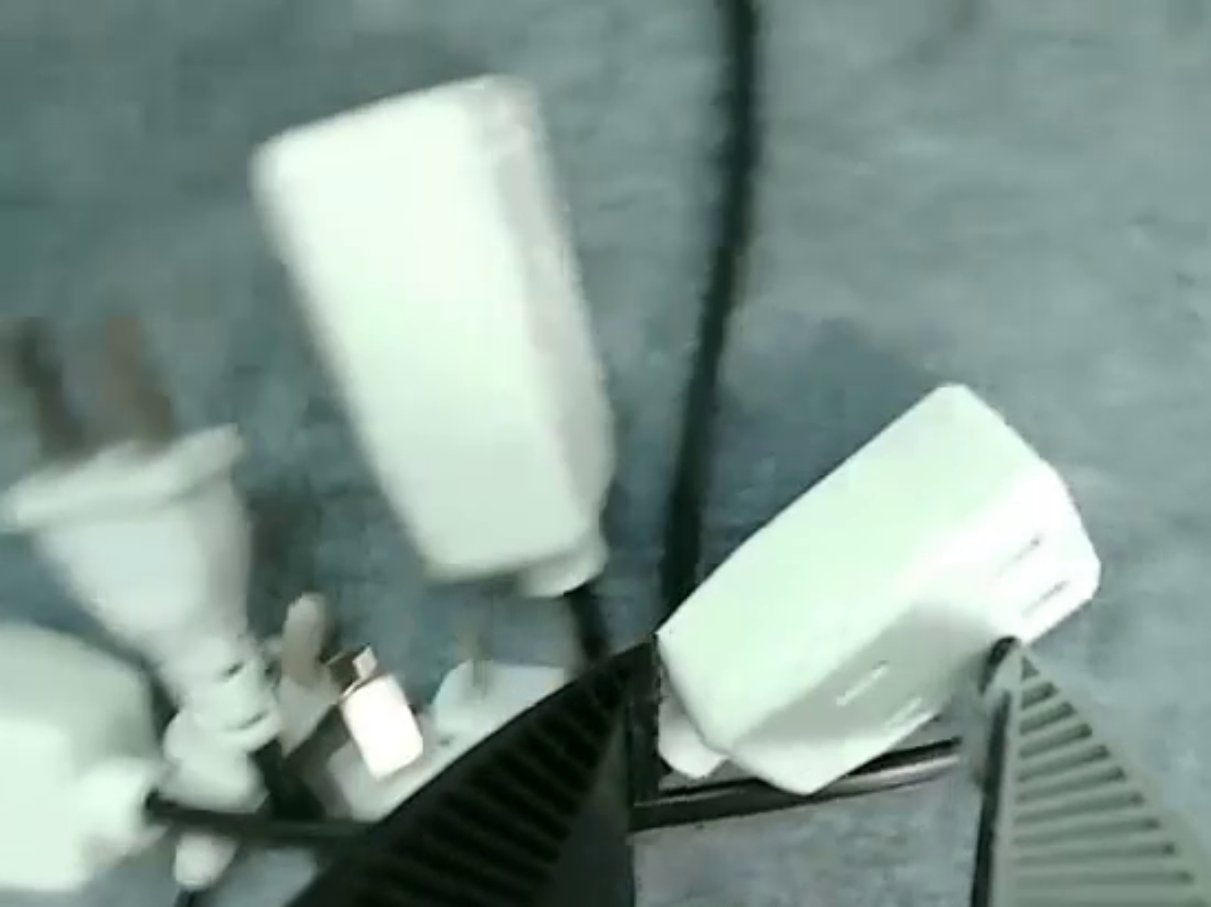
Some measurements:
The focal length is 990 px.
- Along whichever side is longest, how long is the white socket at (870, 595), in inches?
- 2.2 in
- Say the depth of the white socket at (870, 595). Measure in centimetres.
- 10.3 cm
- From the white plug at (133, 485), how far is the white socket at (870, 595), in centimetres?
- 7.7 cm
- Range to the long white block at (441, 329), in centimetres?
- 9.6 cm
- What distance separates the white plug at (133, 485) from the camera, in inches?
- 4.0 in
